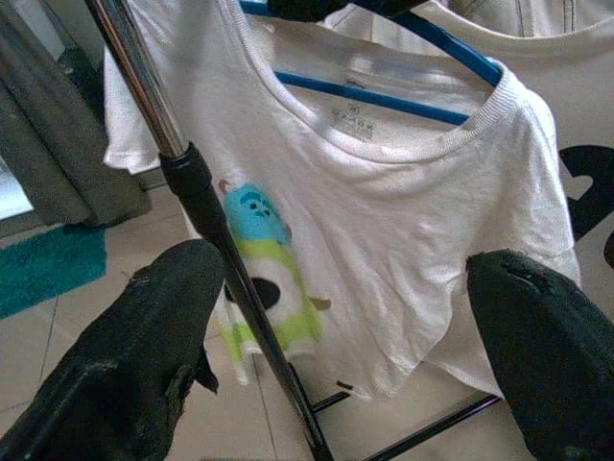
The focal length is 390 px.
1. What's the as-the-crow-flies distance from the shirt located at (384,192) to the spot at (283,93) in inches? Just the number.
4.2
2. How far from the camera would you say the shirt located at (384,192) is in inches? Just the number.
11.9
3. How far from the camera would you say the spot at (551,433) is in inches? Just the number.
2.8
